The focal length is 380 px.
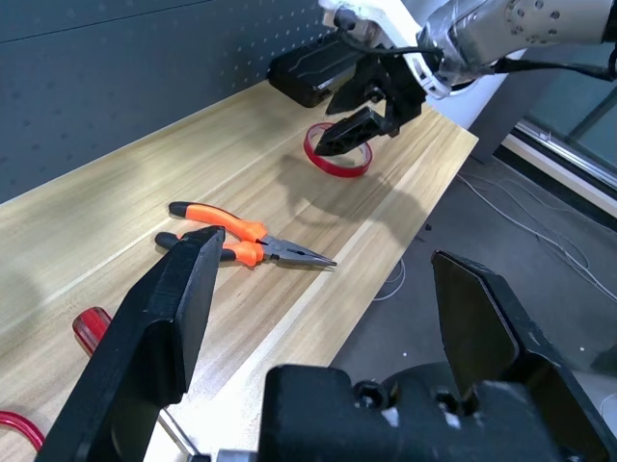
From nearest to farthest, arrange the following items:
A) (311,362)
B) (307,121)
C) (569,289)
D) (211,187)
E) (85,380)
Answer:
(85,380) < (311,362) < (211,187) < (307,121) < (569,289)

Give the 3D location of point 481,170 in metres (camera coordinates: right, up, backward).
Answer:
(0.841, 0.311, -1.759)

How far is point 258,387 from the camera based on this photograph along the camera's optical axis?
279mm

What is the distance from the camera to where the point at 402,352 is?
3.475 feet

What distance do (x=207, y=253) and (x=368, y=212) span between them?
0.339 meters

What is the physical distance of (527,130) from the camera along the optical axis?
5.552ft

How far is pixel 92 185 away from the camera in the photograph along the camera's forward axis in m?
0.363

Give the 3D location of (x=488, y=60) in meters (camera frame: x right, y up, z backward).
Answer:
(0.137, 0.131, -0.274)

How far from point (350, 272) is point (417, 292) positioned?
0.916 m

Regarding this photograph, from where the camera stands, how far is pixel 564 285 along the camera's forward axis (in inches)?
55.96

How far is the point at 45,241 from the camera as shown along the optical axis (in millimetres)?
317

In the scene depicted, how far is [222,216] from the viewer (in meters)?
0.344

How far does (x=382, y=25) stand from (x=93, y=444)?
0.314 m

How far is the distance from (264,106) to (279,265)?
265 mm

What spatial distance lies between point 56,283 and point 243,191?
190 mm

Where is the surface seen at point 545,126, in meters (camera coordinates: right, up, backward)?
(1.137, 0.519, -1.736)

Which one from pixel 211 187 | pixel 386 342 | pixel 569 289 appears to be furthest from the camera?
pixel 569 289

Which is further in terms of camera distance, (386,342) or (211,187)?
(386,342)

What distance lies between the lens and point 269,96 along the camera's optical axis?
0.534 meters

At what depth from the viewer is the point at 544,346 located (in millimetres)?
77

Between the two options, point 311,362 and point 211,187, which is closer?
point 311,362

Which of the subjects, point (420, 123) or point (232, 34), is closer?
point (232, 34)

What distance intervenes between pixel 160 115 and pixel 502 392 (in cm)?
42.5
